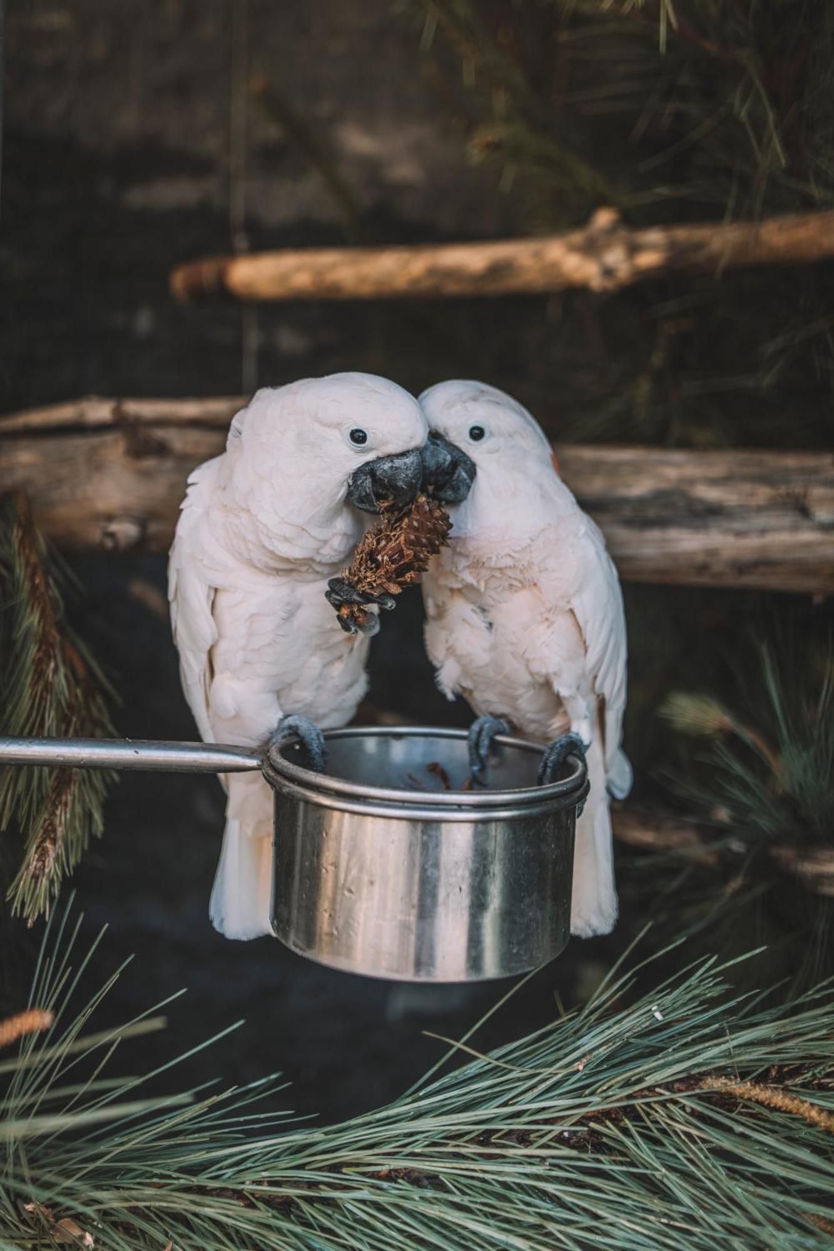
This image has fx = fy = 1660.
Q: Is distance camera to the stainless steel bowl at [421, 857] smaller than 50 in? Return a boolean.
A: True
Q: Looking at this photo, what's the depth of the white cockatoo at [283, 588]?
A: 128.4 cm or so.
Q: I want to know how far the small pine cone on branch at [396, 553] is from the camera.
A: The depth is 112.6 cm.
